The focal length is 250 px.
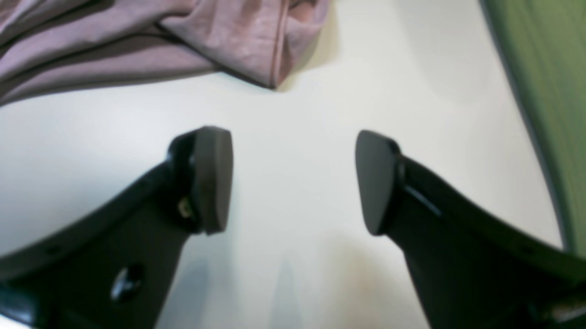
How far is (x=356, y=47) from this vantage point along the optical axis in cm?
24.2

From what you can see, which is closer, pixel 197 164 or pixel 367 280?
pixel 197 164

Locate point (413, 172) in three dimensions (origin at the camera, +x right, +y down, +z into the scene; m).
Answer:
(0.037, 0.002, 0.078)

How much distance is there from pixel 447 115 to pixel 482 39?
4.02 inches

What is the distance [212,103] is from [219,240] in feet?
0.372

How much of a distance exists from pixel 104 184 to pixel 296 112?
0.530 ft

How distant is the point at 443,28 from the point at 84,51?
0.340m

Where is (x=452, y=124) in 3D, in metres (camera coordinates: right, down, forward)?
(0.144, -0.037, 0.227)

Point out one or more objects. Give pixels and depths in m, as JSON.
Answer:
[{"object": "shirt", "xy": [257, 40], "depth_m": 0.229}]

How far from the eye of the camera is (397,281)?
0.190m

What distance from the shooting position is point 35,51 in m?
0.202

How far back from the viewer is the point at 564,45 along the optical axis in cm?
25.7

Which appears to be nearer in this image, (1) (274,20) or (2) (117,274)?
(2) (117,274)

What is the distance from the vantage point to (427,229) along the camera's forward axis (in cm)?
7.0

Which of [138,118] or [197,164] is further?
[138,118]

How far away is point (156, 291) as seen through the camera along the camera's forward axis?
7.5cm

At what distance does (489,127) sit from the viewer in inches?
9.02

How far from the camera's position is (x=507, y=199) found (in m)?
0.213
